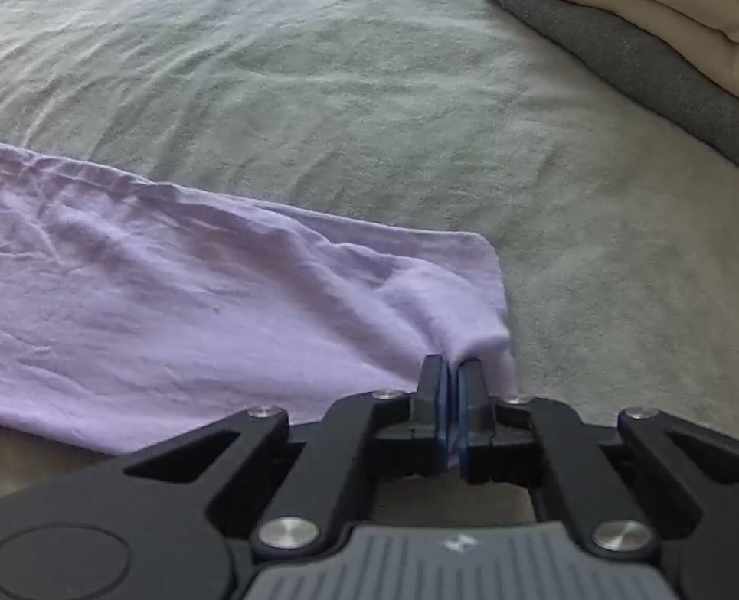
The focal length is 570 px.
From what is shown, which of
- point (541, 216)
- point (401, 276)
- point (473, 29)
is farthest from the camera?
point (473, 29)

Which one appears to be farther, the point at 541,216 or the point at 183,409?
the point at 541,216

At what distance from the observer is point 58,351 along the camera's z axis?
0.190 m

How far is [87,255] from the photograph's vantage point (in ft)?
0.694

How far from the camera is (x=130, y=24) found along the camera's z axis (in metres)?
0.307

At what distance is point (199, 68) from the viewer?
0.914 ft

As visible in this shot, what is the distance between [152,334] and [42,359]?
1.85 inches

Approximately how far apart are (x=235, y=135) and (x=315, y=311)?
0.105m

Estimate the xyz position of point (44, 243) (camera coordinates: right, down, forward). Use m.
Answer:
(-0.140, -0.019, 0.215)

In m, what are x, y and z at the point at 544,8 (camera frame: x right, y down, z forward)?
(0.098, -0.169, 0.288)

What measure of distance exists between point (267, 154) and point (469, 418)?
17.3 centimetres

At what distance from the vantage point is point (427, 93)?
0.877 feet

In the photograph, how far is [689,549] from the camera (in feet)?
0.163

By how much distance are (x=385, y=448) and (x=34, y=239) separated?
0.640 ft

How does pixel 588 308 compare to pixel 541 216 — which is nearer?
pixel 588 308

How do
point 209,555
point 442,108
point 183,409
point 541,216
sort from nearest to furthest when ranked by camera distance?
point 209,555 < point 183,409 < point 541,216 < point 442,108

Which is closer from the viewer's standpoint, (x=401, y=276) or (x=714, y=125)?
(x=401, y=276)

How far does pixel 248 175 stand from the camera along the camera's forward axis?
0.237 meters

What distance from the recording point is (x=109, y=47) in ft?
0.959

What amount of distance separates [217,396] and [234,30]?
0.224 metres

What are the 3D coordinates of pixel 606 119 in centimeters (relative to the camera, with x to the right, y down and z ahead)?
(11.8, -9.0, 26.0)

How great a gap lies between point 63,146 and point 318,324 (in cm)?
17.1

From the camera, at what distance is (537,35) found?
0.302 m
